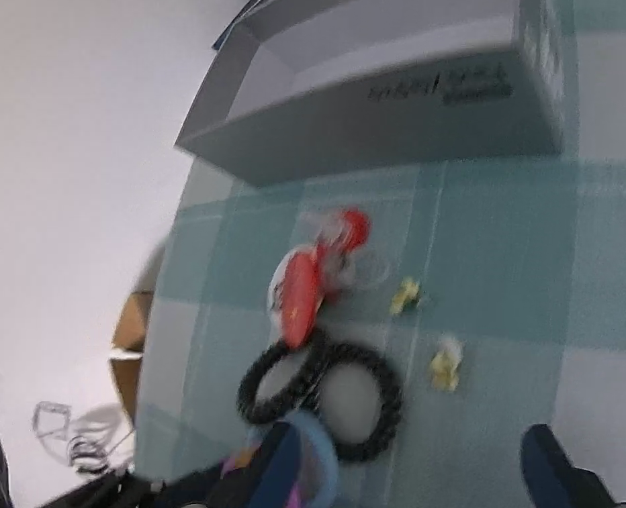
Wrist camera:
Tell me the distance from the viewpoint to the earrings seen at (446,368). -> Approx. 135 mm.
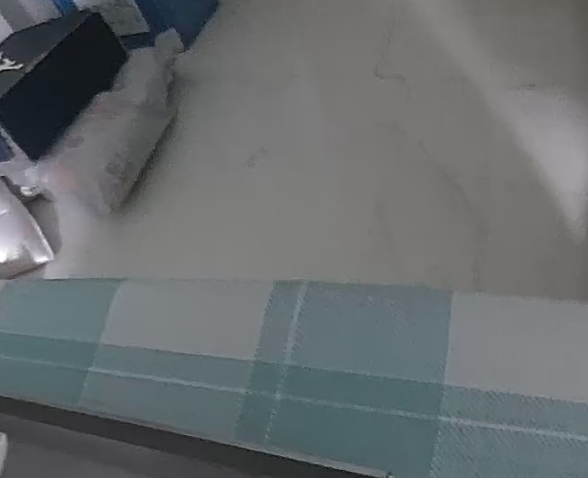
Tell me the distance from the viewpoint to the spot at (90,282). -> Approx. 248 mm.
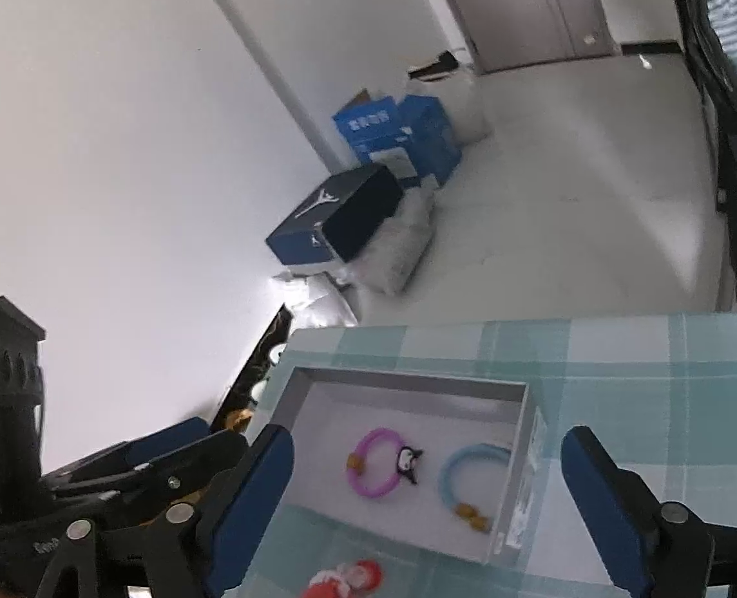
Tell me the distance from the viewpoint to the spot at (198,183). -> Approx. 982 mm.
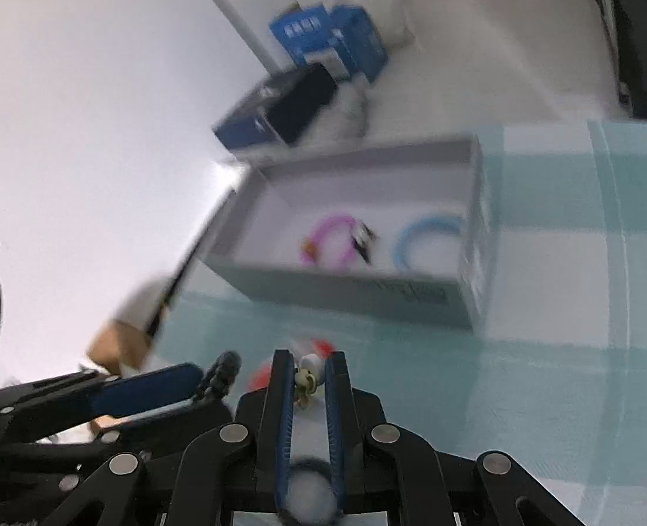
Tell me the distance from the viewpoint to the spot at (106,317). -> Approx. 885 mm.
